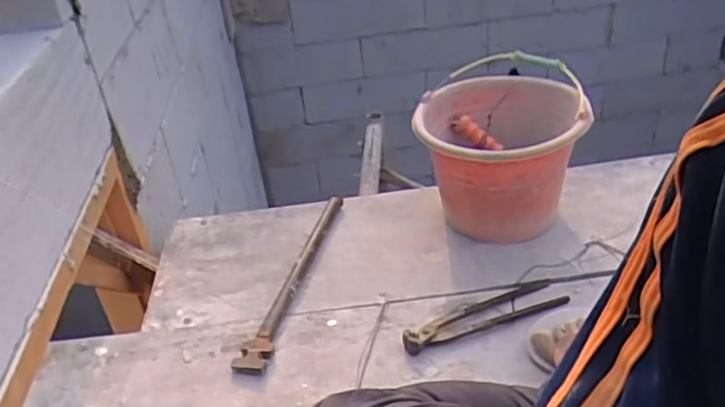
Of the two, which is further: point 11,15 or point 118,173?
point 118,173

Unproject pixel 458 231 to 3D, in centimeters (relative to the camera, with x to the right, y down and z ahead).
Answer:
(16.5, 4.8, 107.8)

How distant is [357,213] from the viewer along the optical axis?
3.773ft

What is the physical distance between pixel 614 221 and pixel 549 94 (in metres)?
0.246

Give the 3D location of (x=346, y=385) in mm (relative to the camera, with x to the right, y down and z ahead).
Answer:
(-21, 235, 812)

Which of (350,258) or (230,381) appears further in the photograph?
(350,258)

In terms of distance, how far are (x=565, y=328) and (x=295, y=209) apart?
0.557 metres

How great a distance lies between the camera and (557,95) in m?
1.088

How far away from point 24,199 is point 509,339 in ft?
2.029

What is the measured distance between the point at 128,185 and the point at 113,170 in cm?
6.6

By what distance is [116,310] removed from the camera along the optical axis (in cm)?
116.1

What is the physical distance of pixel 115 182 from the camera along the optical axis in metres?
1.023

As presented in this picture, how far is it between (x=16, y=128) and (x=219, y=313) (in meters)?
0.392

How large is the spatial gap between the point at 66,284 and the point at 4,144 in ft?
0.682

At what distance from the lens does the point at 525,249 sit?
3.318ft

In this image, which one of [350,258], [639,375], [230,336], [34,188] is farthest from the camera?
[350,258]

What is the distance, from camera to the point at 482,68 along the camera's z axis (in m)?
1.125

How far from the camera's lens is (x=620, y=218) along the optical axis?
1.093 m

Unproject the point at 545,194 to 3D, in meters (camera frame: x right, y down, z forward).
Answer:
(0.285, -0.014, 0.979)

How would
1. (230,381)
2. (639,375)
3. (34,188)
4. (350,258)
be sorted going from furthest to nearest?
(350,258) > (230,381) > (34,188) > (639,375)

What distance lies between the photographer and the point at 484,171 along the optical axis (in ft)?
2.986

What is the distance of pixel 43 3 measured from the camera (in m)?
0.863

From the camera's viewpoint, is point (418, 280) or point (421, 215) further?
point (421, 215)
